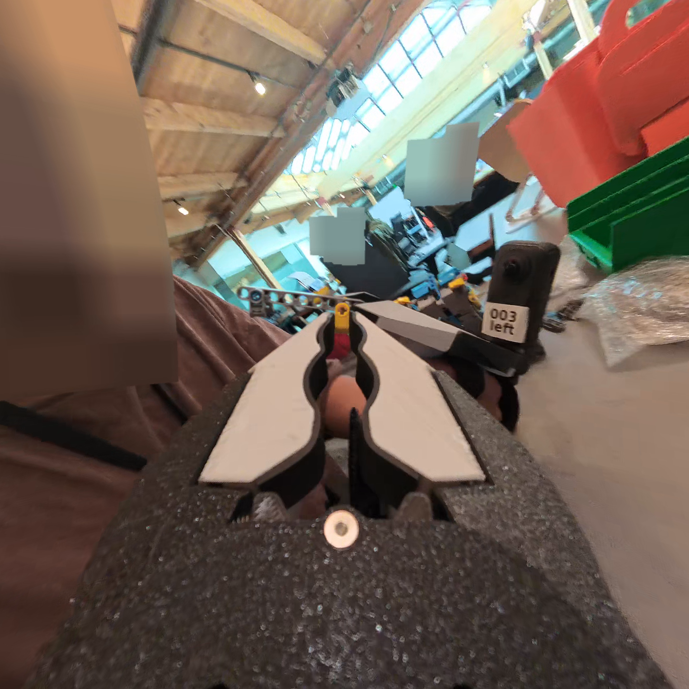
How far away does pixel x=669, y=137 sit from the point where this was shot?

About 42.3 cm from the camera.

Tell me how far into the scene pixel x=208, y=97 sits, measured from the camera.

That's 360.5 cm.

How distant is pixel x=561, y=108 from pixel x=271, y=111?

The distance is about 537.4 cm.

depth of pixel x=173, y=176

Close to 428.5 cm.

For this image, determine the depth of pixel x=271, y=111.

Roughly 449.6 cm.

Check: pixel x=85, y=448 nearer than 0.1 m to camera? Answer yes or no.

no

